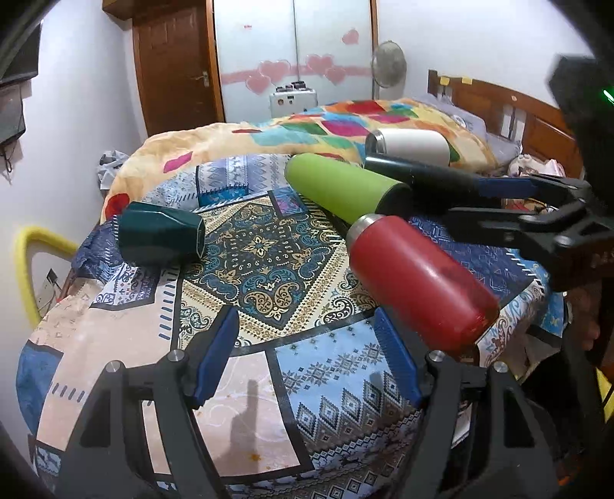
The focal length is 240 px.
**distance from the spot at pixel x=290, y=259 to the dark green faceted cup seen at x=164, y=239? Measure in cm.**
12.8 cm

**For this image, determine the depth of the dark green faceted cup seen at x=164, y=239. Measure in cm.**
Its depth is about 19.9 cm.

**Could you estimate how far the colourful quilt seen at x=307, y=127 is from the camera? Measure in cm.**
It's about 71.0 cm away.

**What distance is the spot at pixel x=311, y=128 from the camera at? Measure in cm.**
Close to 71.0 cm.

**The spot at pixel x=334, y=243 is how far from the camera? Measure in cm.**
It's 24.3 cm away.

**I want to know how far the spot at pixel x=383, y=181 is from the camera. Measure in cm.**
Somewhere near 20.8 cm.

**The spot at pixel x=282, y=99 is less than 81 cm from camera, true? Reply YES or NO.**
NO

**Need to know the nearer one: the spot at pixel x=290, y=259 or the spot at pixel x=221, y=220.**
The spot at pixel x=290, y=259 is nearer the lens.

